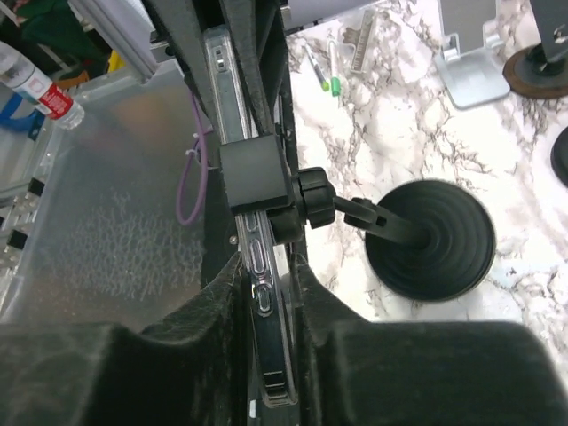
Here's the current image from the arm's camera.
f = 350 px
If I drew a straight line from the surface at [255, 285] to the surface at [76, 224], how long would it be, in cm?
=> ~61.8 centimeters.
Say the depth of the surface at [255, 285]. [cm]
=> ~11.1 centimeters.
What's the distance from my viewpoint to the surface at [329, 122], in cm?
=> ~52.2 centimeters.
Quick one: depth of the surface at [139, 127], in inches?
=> ~26.9 inches.
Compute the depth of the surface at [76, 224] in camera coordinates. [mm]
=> ~612 millimeters.
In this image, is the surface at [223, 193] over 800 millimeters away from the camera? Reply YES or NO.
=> NO.
